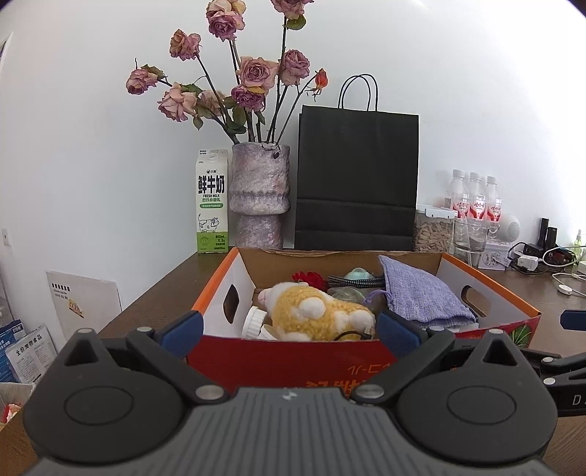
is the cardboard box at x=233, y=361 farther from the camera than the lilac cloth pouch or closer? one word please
closer
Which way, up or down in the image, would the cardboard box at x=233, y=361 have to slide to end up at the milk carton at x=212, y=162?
up
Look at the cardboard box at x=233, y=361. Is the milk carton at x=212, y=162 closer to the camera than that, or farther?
farther
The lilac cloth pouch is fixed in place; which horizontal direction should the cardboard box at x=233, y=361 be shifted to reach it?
right
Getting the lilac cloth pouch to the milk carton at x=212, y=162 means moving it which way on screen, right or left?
left
